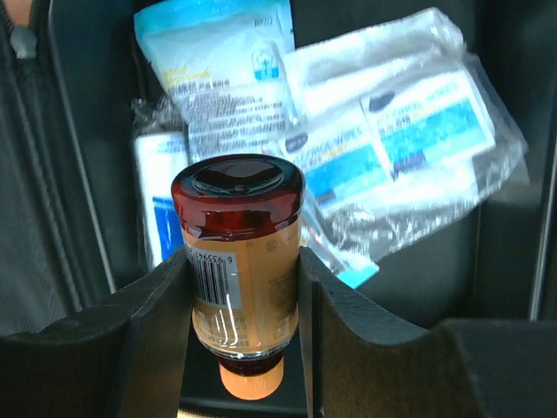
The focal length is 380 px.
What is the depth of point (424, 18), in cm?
19.9
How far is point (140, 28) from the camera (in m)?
0.22
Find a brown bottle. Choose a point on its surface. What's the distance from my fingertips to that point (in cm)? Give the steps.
Where the fingertips would meet: at (246, 253), depth ≈ 14.9 cm
Brown bottle: at (237, 192), depth ≈ 11.2 cm
Ahead = object depth − fingertip depth = 11.2 − 14.9 = -3.7 cm
Right of the fingertips ≈ -0.1 cm
Down from the fingertips ≈ -2.3 cm
Straight-line distance = √(ahead² + right² + down²) = √((-3.7)² + (-0.1)² + (-2.3)²) = 4.4 cm
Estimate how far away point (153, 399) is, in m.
0.09
